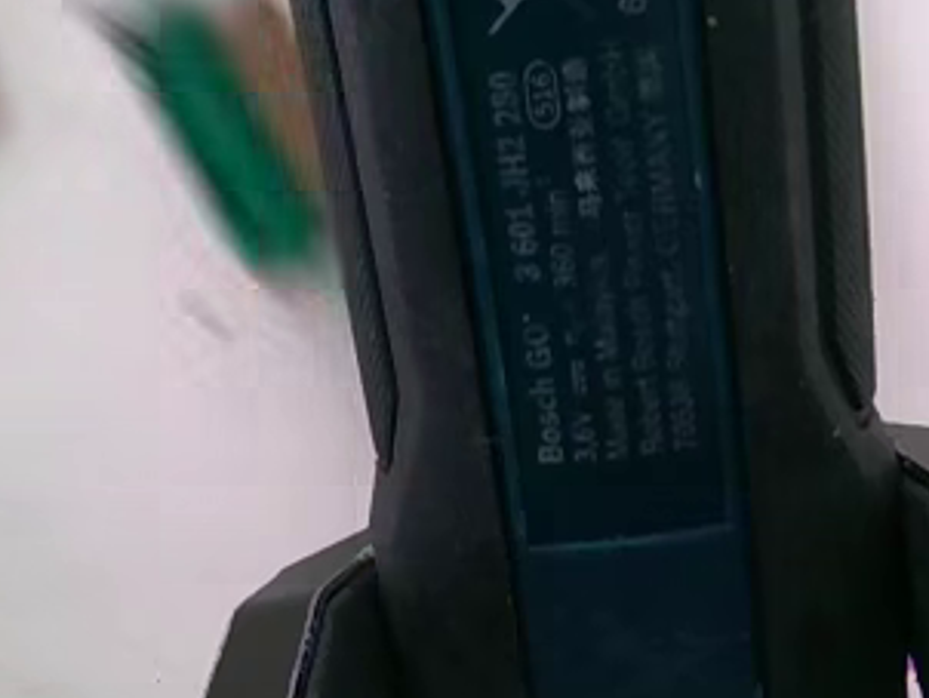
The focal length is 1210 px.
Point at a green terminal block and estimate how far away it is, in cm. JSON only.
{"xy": [167, 35], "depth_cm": 17.0}
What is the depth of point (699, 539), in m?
0.075
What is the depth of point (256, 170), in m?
0.172
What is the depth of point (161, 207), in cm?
18.7
